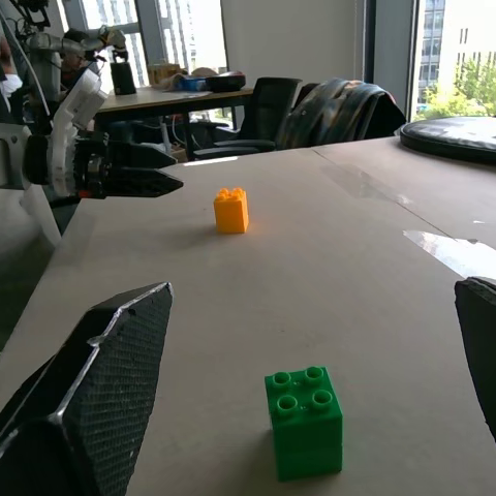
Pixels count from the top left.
What's the actual width across the green cube @ (304, 422)? Report lengths in cm.
3.1
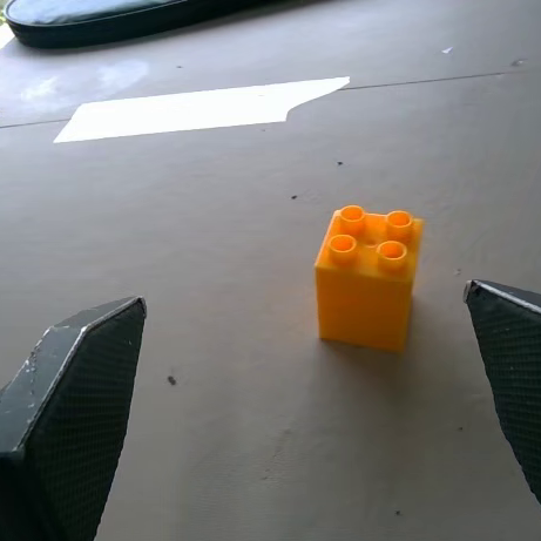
What's the actual width across the yellow cube @ (367, 278)? Report lengths in cm.
2.9
